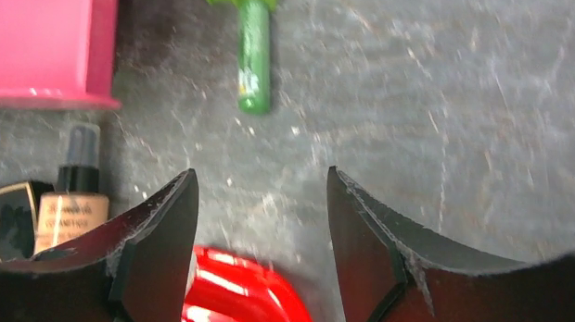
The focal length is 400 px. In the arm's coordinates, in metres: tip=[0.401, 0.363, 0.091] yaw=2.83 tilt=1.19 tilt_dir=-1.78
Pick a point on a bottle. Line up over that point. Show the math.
Bottle: at (72, 206)
Going straight down, the gripper lands at: (296, 203)
Offset right in the image: about -0.120 m
Offset up in the image: about -0.002 m
Image right, in the arm's axes = (cos(yaw), sin(yaw)) = (cos(2.83), sin(2.83)) = (-0.952, 0.307)
Image up, in the arm's axes = (-sin(yaw), cos(yaw)) = (-0.307, -0.952)
Move = offset right * image right + offset up * image up = -0.120 * (-0.952, 0.307) + (-0.002) * (-0.307, -0.952) = (0.115, -0.035) m
Goal = tip + move = (0.401, 0.363) + (0.115, -0.035) = (0.516, 0.328) m
Length of the move = sqrt(0.115^2 + (-0.035)^2) = 0.120 m
Already lined up (within 0.02 m)? 0.120 >= 0.02, so no
